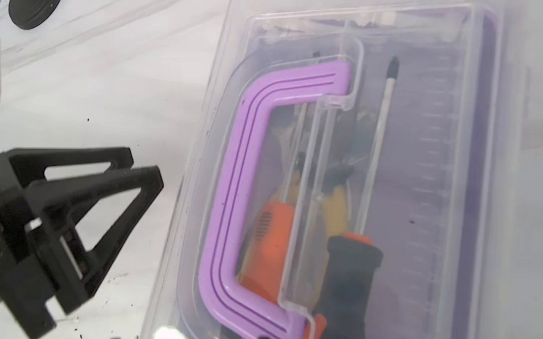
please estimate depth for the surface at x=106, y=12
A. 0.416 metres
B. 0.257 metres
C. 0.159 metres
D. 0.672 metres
A. 0.416 metres
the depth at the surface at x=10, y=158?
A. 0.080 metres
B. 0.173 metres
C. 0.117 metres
B. 0.173 metres
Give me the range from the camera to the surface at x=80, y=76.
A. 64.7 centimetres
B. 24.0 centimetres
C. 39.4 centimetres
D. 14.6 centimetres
C. 39.4 centimetres
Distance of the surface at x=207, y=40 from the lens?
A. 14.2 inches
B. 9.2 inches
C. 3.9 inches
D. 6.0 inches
A. 14.2 inches
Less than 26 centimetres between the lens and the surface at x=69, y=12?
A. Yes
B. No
B. No
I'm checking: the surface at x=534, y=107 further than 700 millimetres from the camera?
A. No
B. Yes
A. No
